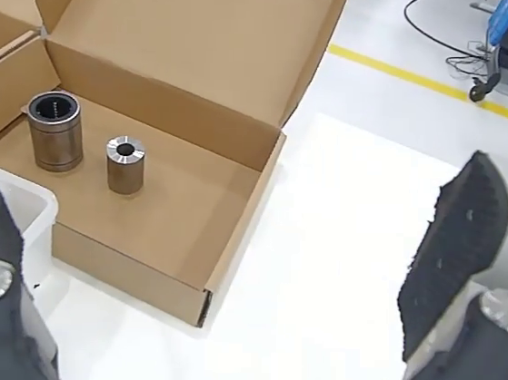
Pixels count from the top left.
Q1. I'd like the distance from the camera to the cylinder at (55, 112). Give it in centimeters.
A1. 44.6 centimeters.

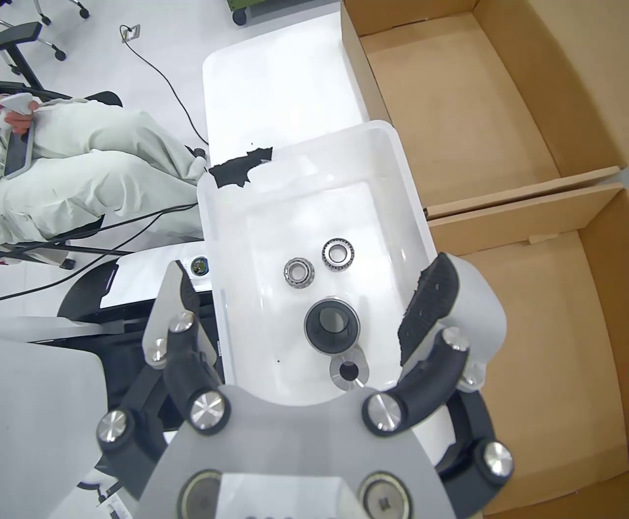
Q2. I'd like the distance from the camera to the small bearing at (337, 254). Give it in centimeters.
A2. 28.5 centimeters.

